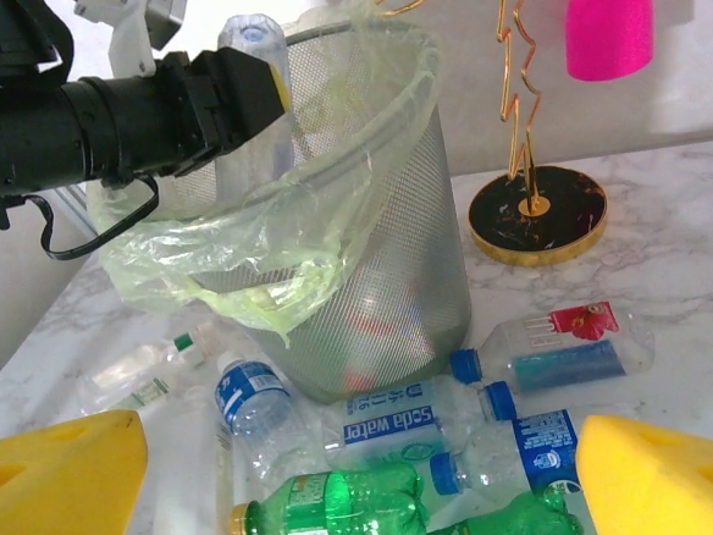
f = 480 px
| measured depth of the green bottle at column 338, row 506 | 0.356 metres |
| pre-approach end effector alignment for the green bottle at column 338, row 506 | left by 0.017 metres, then down by 0.248 metres |
